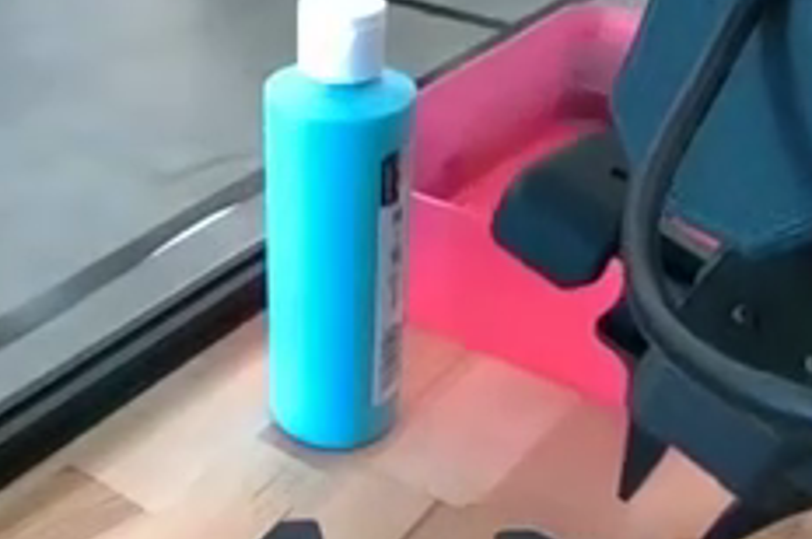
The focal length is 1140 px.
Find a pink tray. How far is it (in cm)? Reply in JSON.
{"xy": [519, 99], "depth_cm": 61.3}
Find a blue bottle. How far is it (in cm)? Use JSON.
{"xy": [341, 99], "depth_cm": 35.4}
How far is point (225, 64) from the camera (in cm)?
286.9
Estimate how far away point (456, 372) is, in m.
0.470
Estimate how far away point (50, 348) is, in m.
1.922
